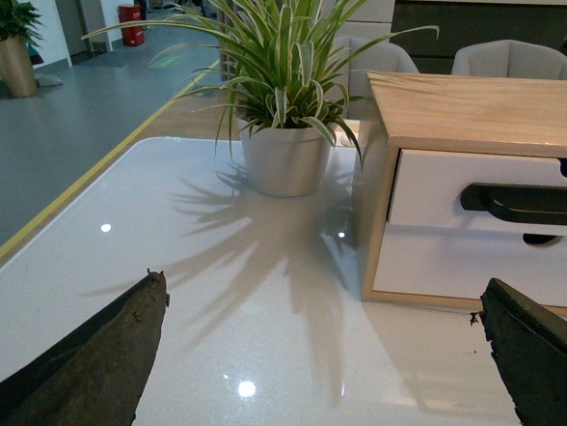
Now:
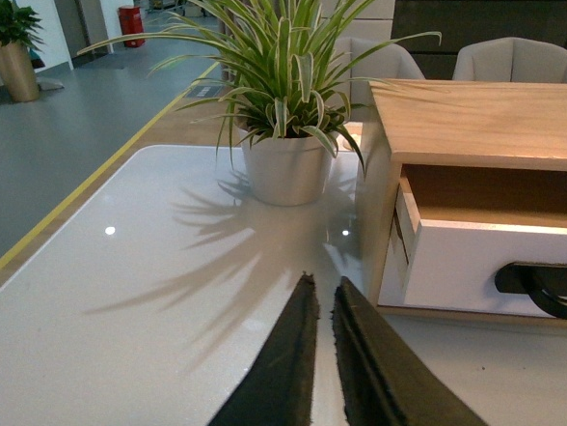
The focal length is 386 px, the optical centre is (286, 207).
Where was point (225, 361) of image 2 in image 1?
[221, 342]
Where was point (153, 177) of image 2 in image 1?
[152, 167]
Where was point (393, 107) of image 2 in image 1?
[391, 97]
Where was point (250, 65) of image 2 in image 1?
[250, 55]
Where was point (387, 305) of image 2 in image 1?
[382, 291]
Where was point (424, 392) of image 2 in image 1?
on the gripper
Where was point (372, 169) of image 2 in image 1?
[369, 160]
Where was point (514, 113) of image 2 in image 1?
[508, 104]
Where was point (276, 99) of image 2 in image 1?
[276, 89]
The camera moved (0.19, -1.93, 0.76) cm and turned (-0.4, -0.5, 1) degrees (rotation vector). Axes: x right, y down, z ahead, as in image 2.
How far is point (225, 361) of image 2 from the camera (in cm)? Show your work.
In image 1: (221, 342)
Lens distortion: small
Without the rotation = (221, 342) rotated by (0.4, 0.5, -1) degrees = (227, 340)
Shift in y = 340 - 361 = -21 px
Pixels from centre = 340 - 207 = 133 px
Depth = (focal length * move down - pixels from centre * move ahead) / shift = (386 * (-1.93) - 133 * 0.76) / (-21) = (-744.98 - 101.08) / (-21) = -846.06 / (-21) = 40.3 cm
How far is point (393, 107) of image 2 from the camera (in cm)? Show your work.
In image 1: (391, 97)
Lens distortion: small
Without the rotation = (391, 97) rotated by (0.4, 0.5, -1) degrees = (393, 92)
Shift in y = 92 - 107 = -15 px
Pixels from centre = 92 - 207 = -115 px
Depth = (focal length * move down - pixels from centre * move ahead) / shift = (386 * (-1.93) - (-115) * 0.76) / (-15) = (-744.98 - (-87.4)) / (-15) = -657.58 / (-15) = 43.8 cm
